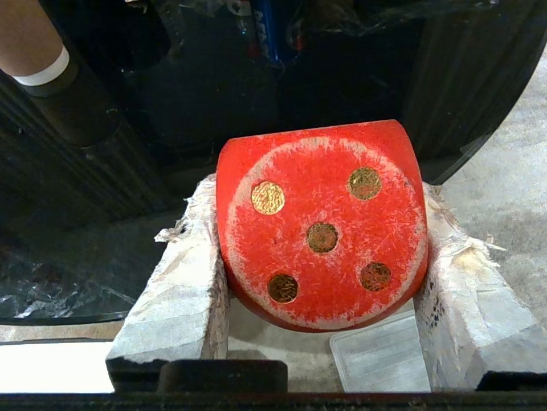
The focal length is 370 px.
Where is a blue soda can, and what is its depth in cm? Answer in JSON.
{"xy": [278, 19], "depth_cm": 38.5}
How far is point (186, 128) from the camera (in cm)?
33.1
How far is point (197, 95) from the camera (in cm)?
34.7
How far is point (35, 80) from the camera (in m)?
0.365
